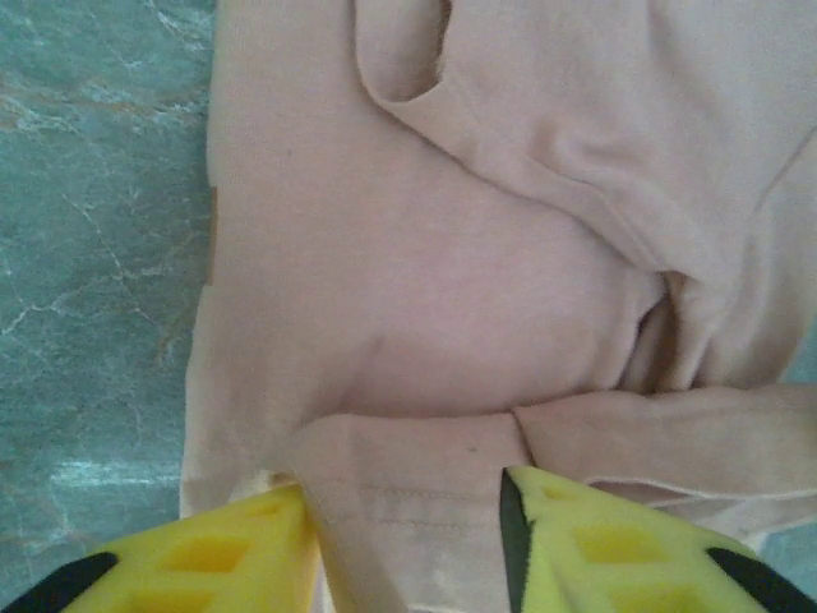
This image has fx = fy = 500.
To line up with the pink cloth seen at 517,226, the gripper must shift right.
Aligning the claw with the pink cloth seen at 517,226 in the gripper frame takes 3.1 centimetres to the right and 3.0 centimetres up.
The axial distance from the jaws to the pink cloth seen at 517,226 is 7.2 centimetres.
